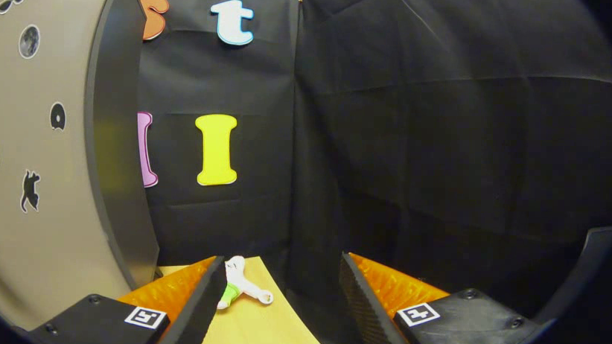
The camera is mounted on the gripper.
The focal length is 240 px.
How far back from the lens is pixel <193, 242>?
0.847 metres
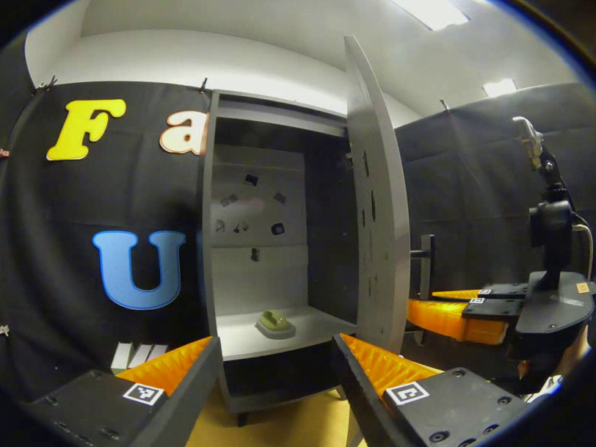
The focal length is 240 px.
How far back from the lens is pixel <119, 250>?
0.605 metres
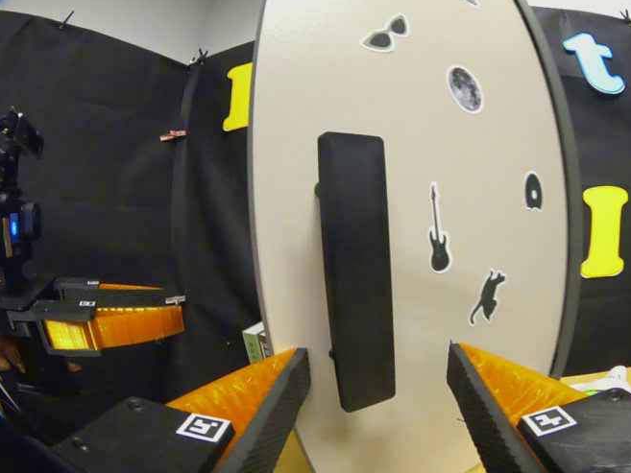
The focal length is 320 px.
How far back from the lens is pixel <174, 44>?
1.076 metres
